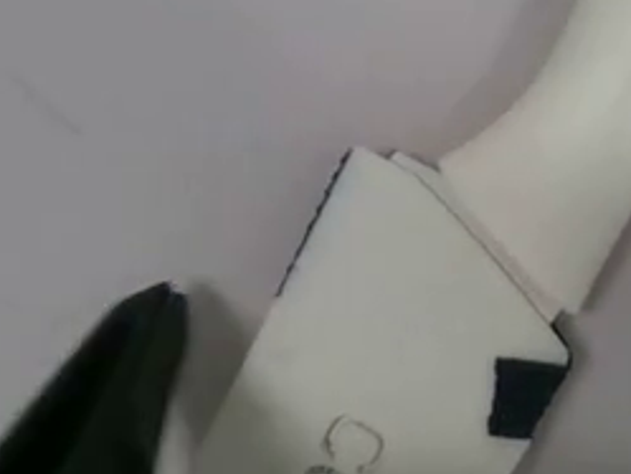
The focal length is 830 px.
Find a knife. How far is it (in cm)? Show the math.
Position in the image: (401, 373)
Edge pixels: (315, 218), (568, 358)
Apparent size = sqrt((568 - 315)**2 + (358 - 218)**2) = 289 px
Real size ~ 4.1 cm
Distance = focal length * real size / apparent size = 830 * 4.1 / 289 = 11.8 cm
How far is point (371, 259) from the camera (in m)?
0.117
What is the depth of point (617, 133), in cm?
11.4
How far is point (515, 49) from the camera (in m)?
0.125
